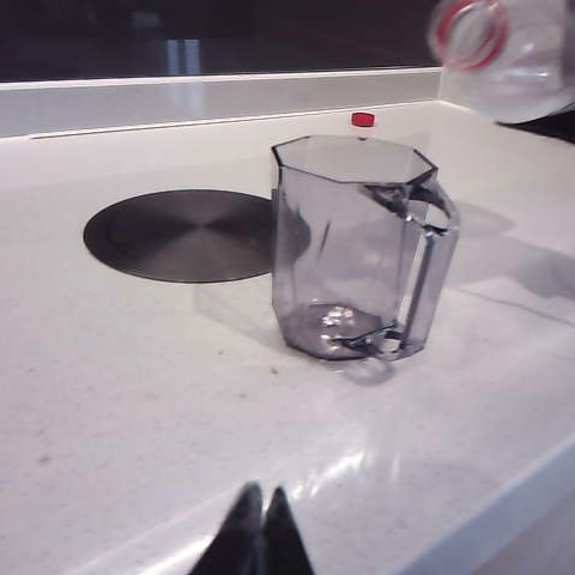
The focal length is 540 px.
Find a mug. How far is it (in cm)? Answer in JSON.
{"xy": [361, 244], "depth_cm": 25.1}
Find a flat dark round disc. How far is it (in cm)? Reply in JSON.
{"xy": [182, 232], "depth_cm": 41.0}
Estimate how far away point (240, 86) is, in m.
0.726
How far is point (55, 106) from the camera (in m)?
0.600
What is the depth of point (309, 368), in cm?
28.4
